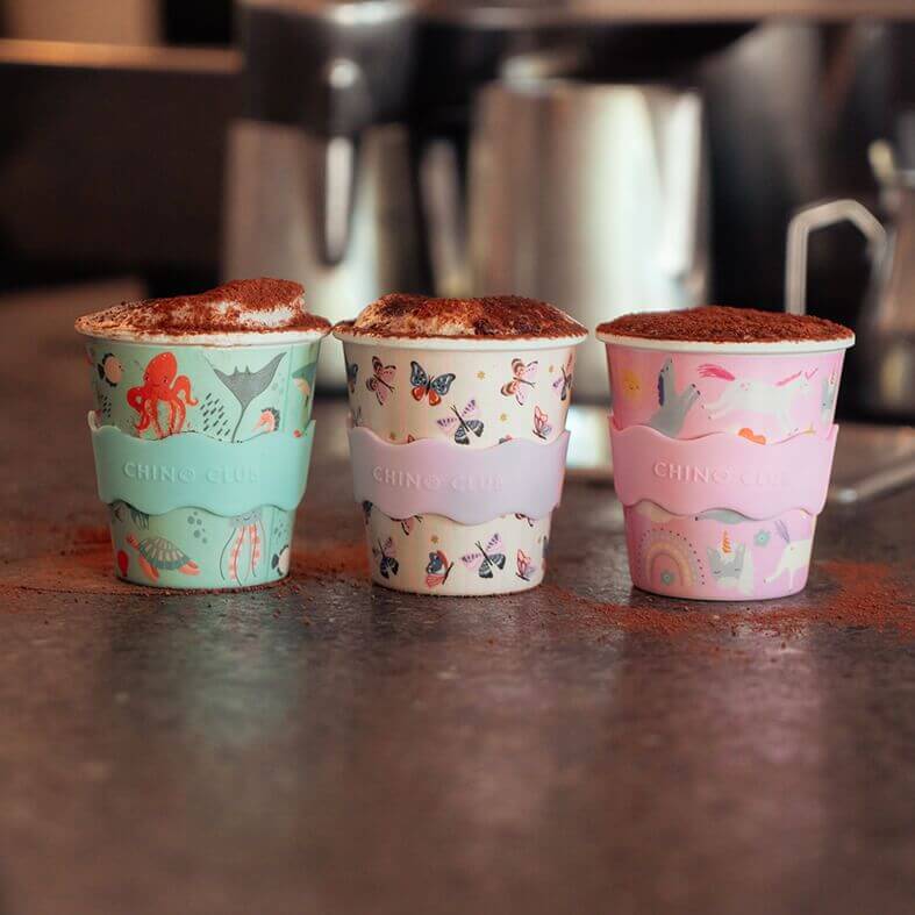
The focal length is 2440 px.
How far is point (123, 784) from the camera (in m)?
0.515
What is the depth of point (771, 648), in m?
0.616
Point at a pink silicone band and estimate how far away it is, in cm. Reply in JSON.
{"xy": [722, 471], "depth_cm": 64.4}
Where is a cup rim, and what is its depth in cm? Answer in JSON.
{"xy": [729, 345], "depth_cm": 63.2}
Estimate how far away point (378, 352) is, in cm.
64.4
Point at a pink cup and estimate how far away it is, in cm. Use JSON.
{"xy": [721, 462], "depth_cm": 64.3}
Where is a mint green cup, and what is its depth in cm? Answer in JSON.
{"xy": [202, 457], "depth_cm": 64.4}
